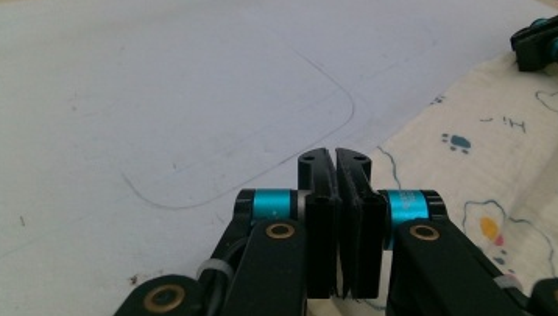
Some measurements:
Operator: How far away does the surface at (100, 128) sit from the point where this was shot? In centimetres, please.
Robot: 18.7
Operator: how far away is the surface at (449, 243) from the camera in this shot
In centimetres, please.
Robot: 6.5
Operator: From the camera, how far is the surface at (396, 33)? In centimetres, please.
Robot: 28.9
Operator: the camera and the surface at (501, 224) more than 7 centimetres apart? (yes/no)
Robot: Yes.
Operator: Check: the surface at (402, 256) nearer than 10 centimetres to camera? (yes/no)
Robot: Yes.
